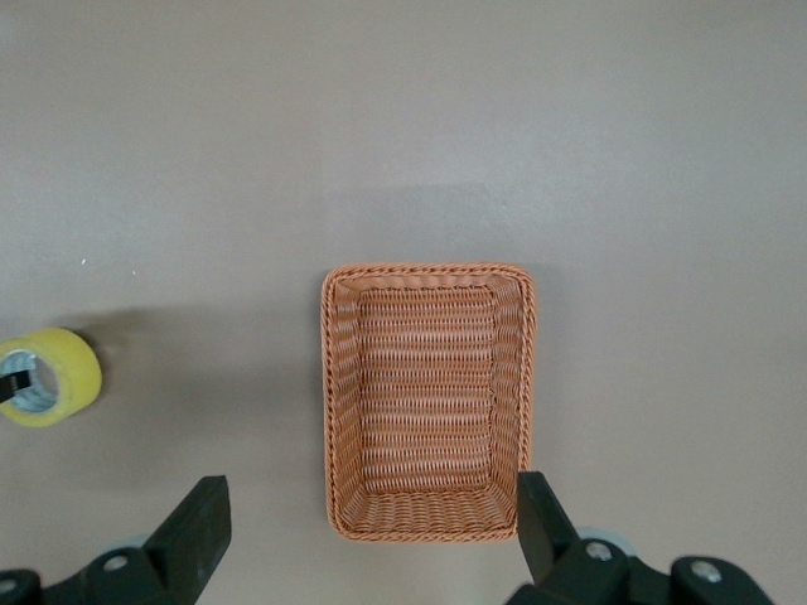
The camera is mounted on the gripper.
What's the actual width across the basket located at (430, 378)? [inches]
Maybe 9.4in.
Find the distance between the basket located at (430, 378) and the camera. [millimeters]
I'd estimate 610mm.
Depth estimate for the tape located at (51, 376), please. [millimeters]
591mm, roughly.
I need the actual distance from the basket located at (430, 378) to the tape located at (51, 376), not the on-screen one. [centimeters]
About 46.5cm apart.
